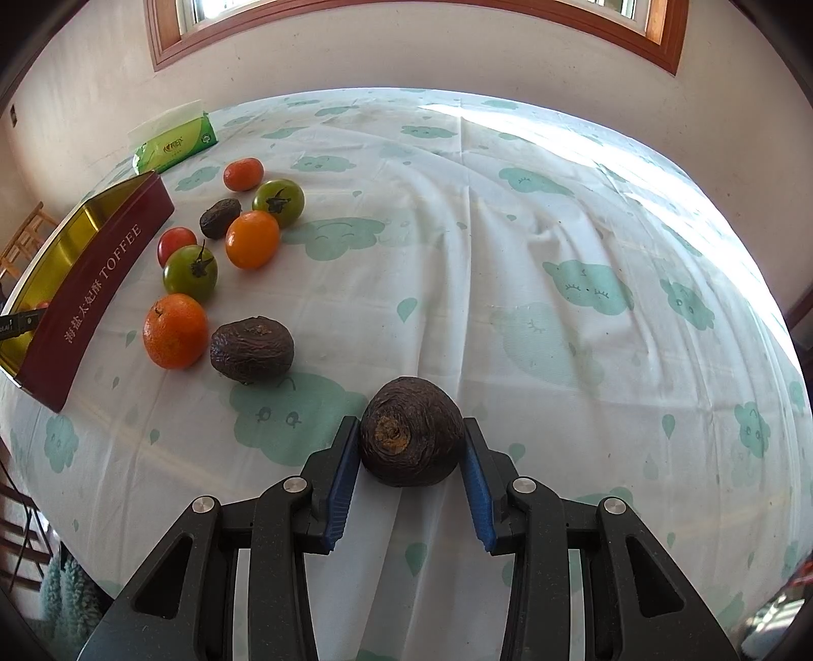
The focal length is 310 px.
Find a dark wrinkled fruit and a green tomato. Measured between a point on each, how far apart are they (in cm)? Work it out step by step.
Dark wrinkled fruit: pixel (410, 444), depth ≈ 10.2 cm
Green tomato: pixel (280, 198), depth ≈ 17.7 cm
Difference across the image ≈ 15.4 cm
Depth difference = 17.7 − 10.2 = 7.5 cm
Total distance = √(difference across the image² + depth difference²) = √(15.4² + 7.5²) = 17.1 cm
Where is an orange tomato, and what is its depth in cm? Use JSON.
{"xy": [252, 237], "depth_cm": 15.9}
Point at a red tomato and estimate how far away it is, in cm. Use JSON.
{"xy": [176, 237], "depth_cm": 16.4}
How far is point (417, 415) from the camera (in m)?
0.105
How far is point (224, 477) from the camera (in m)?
0.113
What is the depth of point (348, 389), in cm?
13.8
